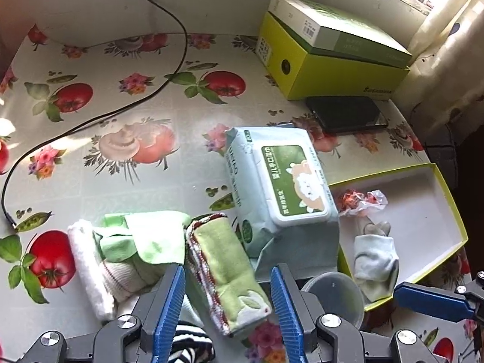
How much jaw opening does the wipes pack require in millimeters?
99
